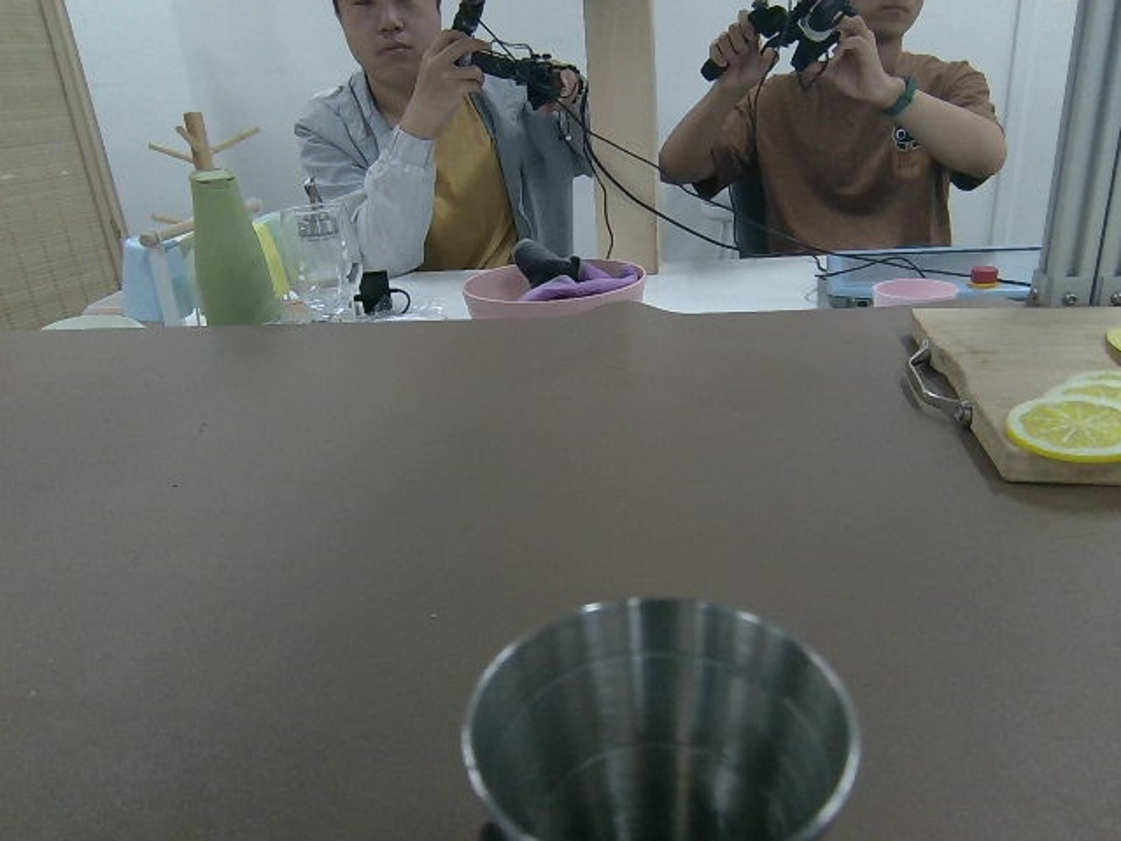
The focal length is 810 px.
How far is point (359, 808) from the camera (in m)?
0.235
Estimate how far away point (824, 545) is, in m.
0.343
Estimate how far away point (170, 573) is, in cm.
36.1
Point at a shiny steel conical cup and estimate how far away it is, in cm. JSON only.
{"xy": [648, 719], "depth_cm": 12.3}
